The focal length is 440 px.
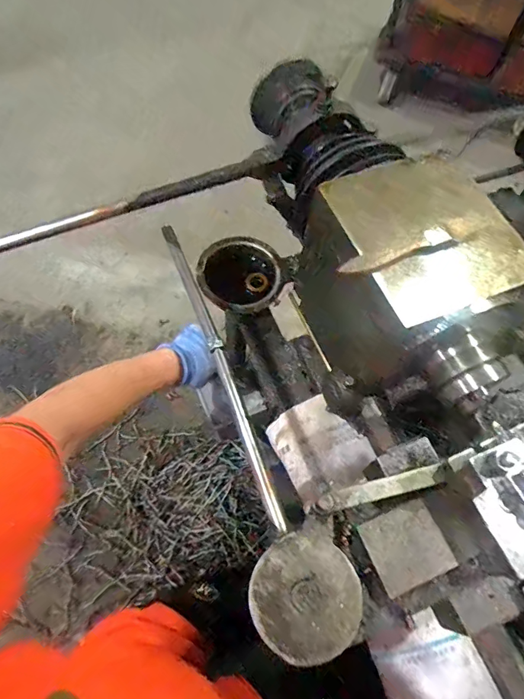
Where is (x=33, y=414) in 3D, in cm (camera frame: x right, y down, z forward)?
(-19.8, 5.7, 37.7)

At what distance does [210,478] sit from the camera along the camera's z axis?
47.62 inches

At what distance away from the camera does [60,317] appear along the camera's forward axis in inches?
57.55

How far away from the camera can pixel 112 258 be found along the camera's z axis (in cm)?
149.4

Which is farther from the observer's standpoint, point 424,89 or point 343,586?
point 424,89

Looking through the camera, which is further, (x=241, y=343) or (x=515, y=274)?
(x=241, y=343)

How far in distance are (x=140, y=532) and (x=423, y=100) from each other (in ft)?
7.204

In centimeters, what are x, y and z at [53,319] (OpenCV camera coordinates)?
(-70.1, -10.1, 146.4)

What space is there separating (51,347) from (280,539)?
1329 mm

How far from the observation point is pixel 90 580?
1.157 m

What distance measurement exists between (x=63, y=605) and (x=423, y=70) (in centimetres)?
246.8

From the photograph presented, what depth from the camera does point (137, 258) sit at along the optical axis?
1.557 metres

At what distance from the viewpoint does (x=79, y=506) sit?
1214mm

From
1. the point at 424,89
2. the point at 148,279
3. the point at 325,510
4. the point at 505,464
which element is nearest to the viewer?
the point at 505,464

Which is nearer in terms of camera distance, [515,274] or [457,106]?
[515,274]

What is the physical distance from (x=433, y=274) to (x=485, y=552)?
27.5cm

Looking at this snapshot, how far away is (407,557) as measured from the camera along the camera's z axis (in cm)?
42.4

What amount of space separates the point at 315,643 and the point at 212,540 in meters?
0.802

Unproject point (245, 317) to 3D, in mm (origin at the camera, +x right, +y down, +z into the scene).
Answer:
(-26, -50, 676)

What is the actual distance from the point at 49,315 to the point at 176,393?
0.498 meters

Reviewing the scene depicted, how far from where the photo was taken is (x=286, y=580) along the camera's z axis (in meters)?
0.397

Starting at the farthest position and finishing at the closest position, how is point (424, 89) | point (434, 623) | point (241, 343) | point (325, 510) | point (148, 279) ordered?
point (424, 89) → point (148, 279) → point (241, 343) → point (434, 623) → point (325, 510)

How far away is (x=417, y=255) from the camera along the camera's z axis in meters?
0.398
